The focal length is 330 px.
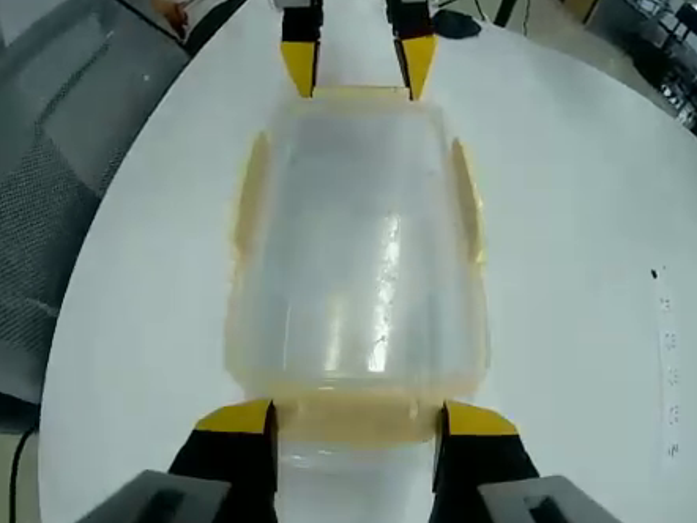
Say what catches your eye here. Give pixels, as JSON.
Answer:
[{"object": "grey mesh chair", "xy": [3, 233]}, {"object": "clear plastic container", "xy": [358, 249]}]

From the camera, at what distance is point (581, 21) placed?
8.300ft

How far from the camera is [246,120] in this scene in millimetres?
295

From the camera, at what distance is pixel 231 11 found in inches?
23.75

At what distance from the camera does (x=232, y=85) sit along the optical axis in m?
0.32

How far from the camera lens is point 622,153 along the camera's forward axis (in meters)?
0.35

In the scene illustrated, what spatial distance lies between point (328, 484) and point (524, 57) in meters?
0.62

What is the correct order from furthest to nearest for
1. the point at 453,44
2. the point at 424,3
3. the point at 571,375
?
the point at 453,44 → the point at 571,375 → the point at 424,3

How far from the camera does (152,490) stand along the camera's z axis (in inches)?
1.93

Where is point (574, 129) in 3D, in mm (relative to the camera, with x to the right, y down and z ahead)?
(309, -175, 350)

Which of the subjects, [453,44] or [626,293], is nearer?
[626,293]

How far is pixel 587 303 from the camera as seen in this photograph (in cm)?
24.4

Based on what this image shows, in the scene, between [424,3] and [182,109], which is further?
[182,109]

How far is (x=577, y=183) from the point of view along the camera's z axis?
30.6 cm

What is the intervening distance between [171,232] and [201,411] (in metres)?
0.14

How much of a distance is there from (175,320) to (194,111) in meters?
0.22

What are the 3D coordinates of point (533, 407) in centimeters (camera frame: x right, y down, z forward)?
(13.8, 11.2, 20.5)

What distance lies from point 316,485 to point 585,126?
52.5 cm
